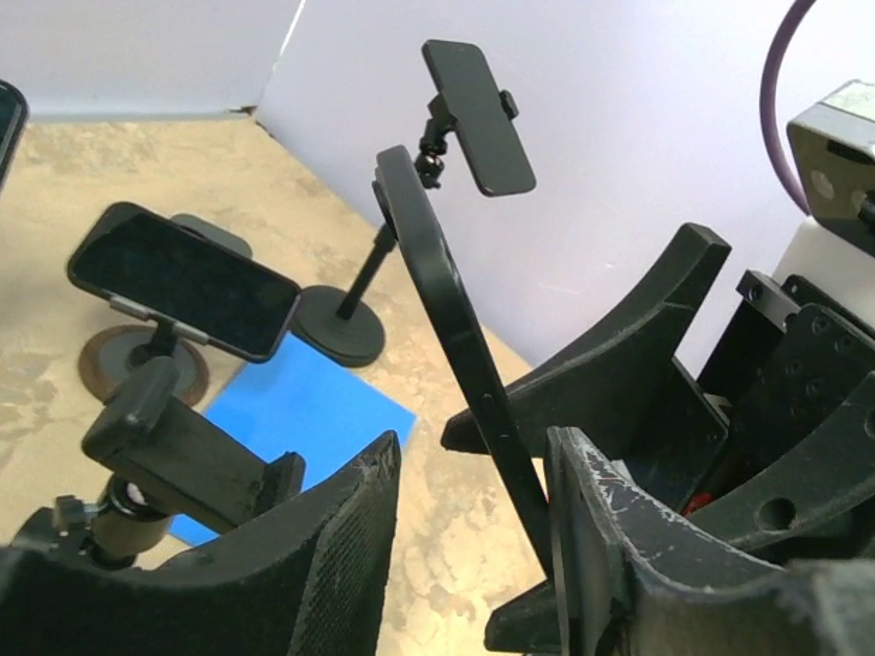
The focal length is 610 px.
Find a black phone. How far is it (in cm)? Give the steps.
Position in the image: (147, 262)
Edges: (167, 319), (202, 236)
Size in the image = sqrt((202 - 167)^2 + (319 - 236)^2) = 90 px
Physical size: about 7.0 cm
Distance from the camera = focal length * physical size / size in the image = 610 * 7.0 / 90 = 47.4 cm
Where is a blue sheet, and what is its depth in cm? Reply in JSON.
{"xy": [297, 405], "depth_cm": 54.6}
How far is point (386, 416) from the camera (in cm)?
59.9
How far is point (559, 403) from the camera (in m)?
0.224
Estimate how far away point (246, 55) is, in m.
0.844
